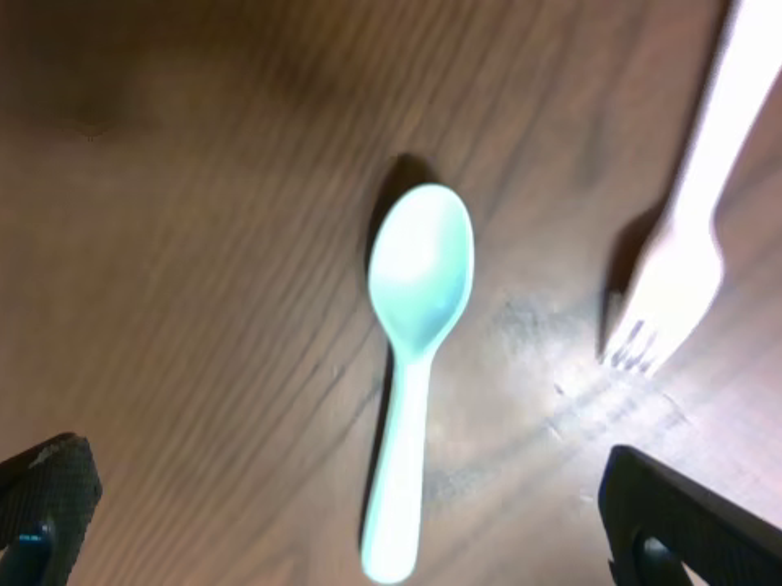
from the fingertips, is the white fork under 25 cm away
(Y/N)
Y
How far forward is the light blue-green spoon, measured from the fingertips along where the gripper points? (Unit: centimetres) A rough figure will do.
9 cm
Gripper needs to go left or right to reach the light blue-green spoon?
right
